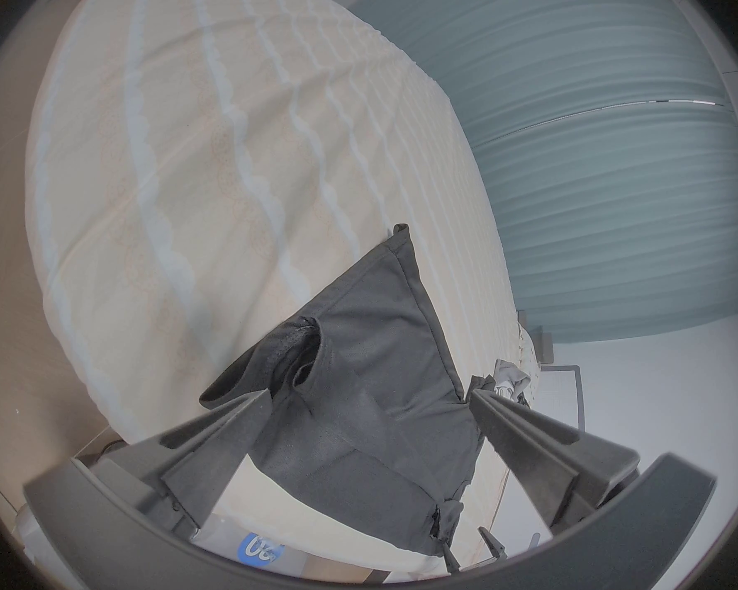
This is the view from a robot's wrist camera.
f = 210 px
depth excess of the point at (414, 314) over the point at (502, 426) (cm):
20.6
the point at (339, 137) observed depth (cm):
21.3
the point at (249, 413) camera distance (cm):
7.2
